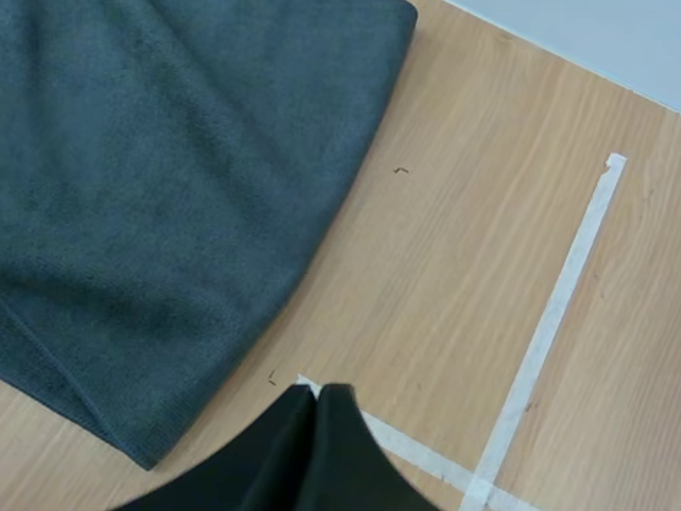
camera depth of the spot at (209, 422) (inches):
12
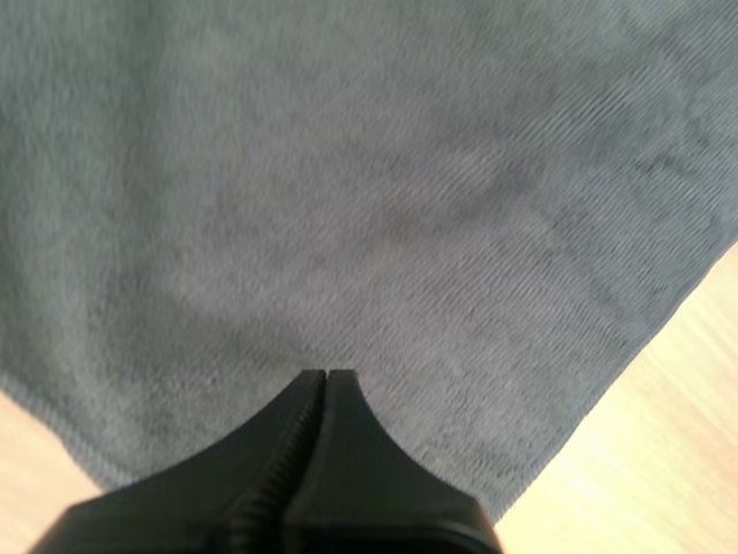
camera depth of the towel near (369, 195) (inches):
6
